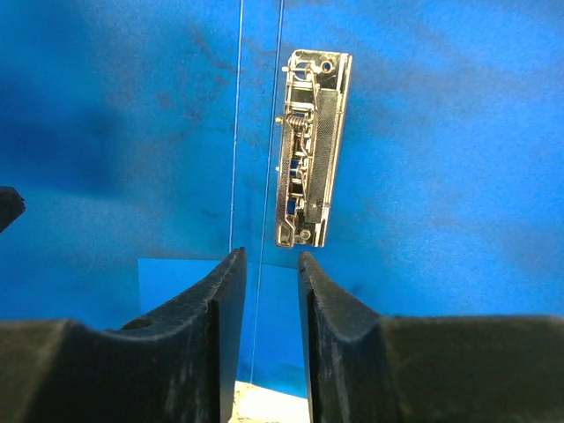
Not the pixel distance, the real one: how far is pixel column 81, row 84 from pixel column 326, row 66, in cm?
12.4
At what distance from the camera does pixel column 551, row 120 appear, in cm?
17.3
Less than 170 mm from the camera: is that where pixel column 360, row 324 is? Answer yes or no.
Yes.
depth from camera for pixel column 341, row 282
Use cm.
21.0
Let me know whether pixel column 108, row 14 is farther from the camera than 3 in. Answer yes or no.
Yes.
